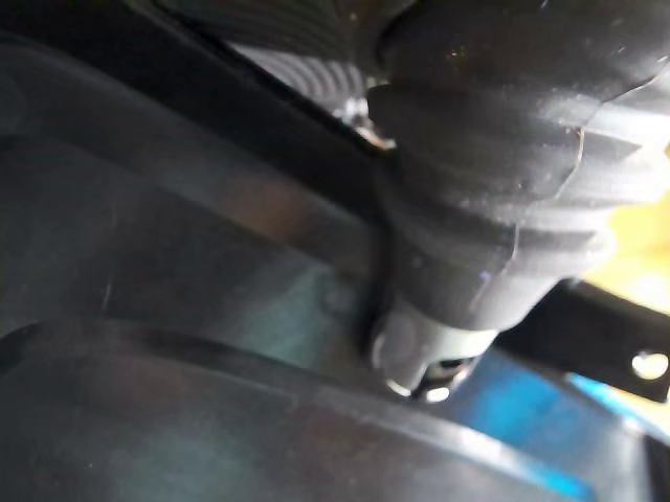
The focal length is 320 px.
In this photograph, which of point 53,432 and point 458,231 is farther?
point 53,432

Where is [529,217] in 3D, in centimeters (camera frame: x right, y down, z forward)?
(3.6, -0.8, 6.3)

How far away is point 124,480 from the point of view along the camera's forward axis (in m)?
0.115

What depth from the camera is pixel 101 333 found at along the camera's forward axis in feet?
0.348

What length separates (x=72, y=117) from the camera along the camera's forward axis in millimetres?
86

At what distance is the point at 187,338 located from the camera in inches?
4.41

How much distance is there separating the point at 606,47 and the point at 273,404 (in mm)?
125

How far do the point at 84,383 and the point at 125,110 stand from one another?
8.8cm

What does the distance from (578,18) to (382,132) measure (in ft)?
0.116

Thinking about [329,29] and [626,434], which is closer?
[329,29]

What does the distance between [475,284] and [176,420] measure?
0.111 meters

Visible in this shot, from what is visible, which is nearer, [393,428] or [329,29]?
[329,29]

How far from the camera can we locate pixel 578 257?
6.1cm

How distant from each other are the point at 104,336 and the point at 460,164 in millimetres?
120

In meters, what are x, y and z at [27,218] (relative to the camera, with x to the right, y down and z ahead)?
(-0.092, -0.012, 0.092)

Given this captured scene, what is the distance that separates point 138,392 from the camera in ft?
0.355

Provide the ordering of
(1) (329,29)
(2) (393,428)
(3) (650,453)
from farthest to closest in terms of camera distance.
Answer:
(3) (650,453), (2) (393,428), (1) (329,29)

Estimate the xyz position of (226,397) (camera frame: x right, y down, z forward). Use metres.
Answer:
(-0.042, 0.050, 0.114)

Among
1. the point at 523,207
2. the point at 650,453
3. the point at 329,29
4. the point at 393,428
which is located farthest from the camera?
the point at 650,453

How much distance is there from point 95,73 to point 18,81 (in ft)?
0.055

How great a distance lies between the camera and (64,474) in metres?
0.108

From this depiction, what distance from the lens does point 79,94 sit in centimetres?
8.3

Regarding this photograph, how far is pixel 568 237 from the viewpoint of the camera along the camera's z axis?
6.3cm
